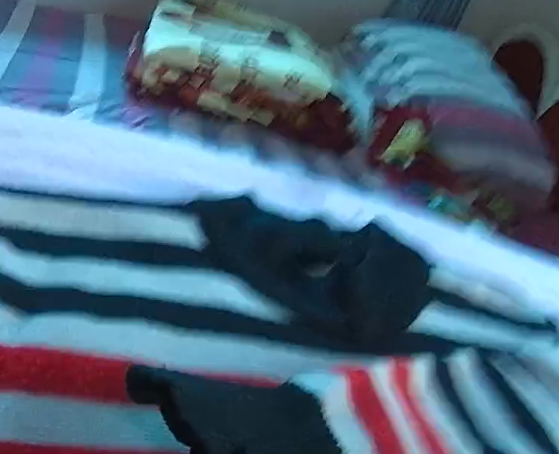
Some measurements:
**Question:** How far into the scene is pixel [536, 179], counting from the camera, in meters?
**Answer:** About 1.33 m

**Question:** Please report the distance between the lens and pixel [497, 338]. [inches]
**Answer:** About 13 in

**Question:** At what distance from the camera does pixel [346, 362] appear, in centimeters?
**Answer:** About 25 cm

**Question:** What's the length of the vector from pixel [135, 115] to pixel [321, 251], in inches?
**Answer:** About 32 in

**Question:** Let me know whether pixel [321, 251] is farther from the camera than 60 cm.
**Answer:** No

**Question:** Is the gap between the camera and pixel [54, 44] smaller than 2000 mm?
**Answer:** Yes

